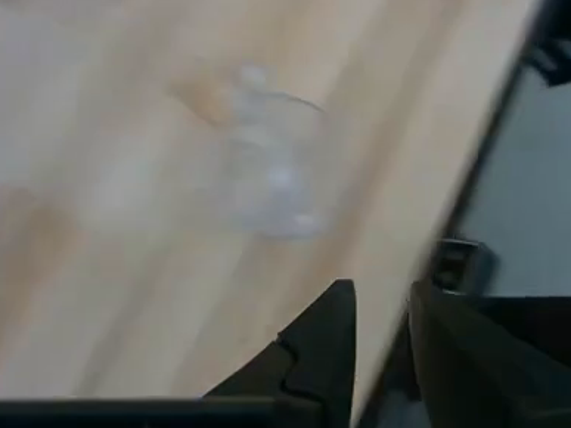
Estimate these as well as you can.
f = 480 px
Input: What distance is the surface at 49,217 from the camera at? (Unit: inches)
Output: 10.9 in
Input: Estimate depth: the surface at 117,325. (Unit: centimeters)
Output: 29.2 cm
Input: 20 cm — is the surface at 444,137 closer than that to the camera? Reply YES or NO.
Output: NO
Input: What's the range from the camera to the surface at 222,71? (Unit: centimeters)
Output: 31.6 cm
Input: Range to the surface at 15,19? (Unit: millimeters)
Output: 272 mm
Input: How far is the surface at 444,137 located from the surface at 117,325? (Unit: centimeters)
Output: 28.4 cm
